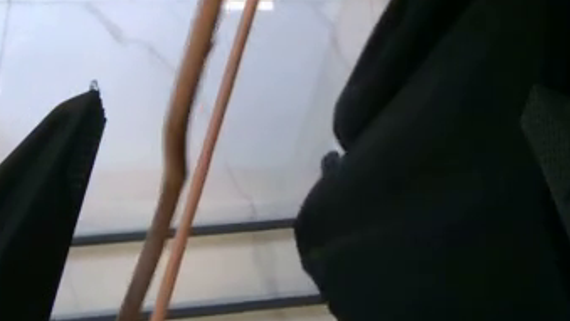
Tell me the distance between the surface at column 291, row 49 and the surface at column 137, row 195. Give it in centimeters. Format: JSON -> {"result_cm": 44.0}
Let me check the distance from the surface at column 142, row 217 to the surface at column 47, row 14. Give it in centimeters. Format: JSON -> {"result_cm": 47.8}
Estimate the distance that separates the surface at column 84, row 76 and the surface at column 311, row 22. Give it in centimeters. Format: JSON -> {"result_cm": 49.2}
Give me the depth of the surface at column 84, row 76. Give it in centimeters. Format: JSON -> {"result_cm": 108.5}
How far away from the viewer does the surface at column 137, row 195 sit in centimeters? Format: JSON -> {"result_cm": 104.1}
